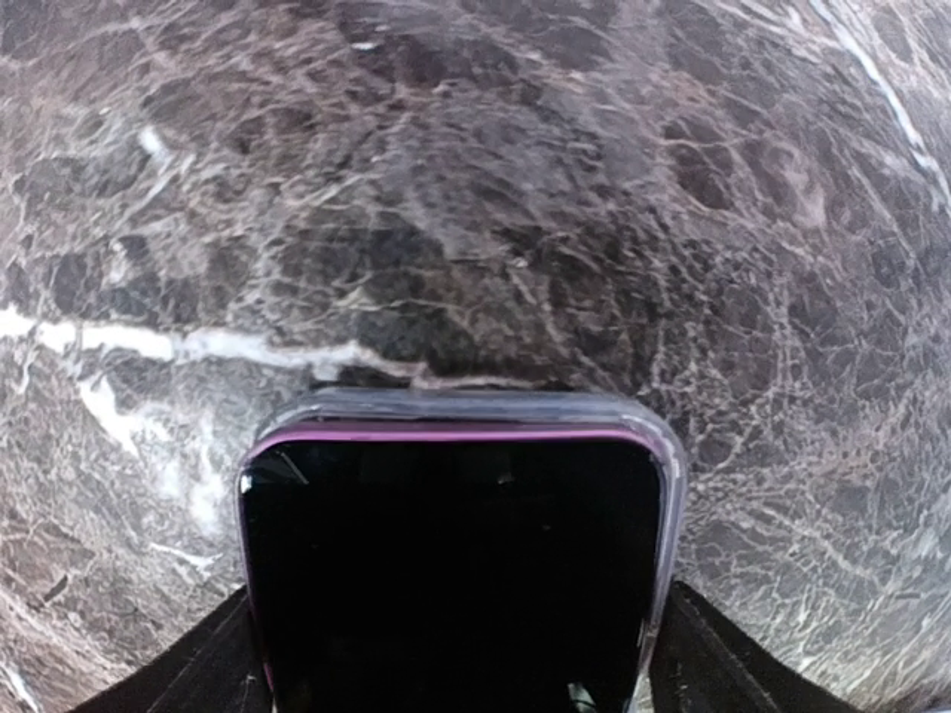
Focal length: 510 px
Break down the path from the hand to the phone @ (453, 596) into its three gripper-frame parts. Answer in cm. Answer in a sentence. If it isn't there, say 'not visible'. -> It needs 0.2cm to the left, 1.2cm up and 0.4cm back.
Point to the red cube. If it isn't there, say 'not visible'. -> not visible
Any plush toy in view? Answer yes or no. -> No
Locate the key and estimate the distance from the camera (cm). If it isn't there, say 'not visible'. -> not visible
